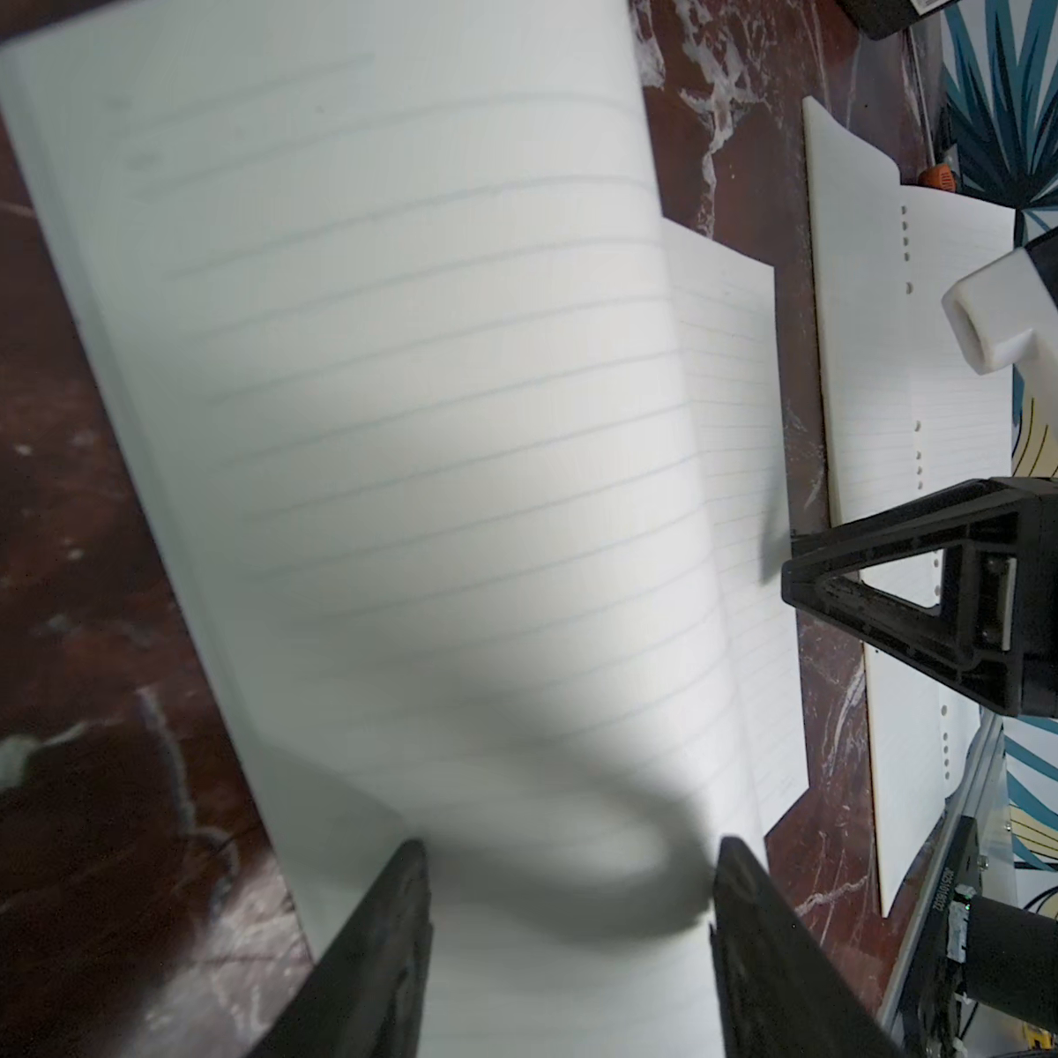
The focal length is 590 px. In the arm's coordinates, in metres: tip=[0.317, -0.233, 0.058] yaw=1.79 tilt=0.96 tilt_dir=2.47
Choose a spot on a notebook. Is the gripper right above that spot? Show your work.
Notebook: at (917, 416)
Spot straight below the gripper: (421, 796)
Error right in the picture ≈ 0.381 m
Error up in the picture ≈ 0.142 m
Picture right, in the arm's axes = (cos(yaw), sin(yaw)) = (cos(1.79), sin(1.79)) = (-0.217, 0.976)
Picture up, in the arm's axes = (-sin(yaw), cos(yaw)) = (-0.976, -0.217)
Move = error right · picture right + error up · picture up = 0.381 · (-0.217, 0.976) + 0.142 · (-0.976, -0.217) = (-0.221, 0.341) m
New position = tip + move = (0.317, -0.233) + (-0.221, 0.341) = (0.096, 0.108) m
Distance to move = √((-0.221)² + 0.341²) = 0.406 m
Lined up (within 0.02 m)? 0.406 ≥ 0.02, so no
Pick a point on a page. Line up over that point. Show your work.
Page: at (723, 284)
Spot straight below the gripper: (421, 796)
Error right in the picture ≈ 0.124 m
Error up in the picture ≈ 0.143 m
Picture right, in the arm's axes = (cos(yaw), sin(yaw)) = (cos(1.79), sin(1.79)) = (-0.217, 0.976)
Picture up, in the arm's axes = (-sin(yaw), cos(yaw)) = (-0.976, -0.217)
Move = error right · picture right + error up · picture up = 0.124 · (-0.217, 0.976) + 0.143 · (-0.976, -0.217) = (-0.166, 0.090) m
New position = tip + move = (0.317, -0.233) + (-0.166, 0.090) = (0.151, -0.143) m
Distance to move = √((-0.166)² + 0.090²) = 0.189 m
Already lined up (within 0.02 m)? 0.189 ≥ 0.02, so no
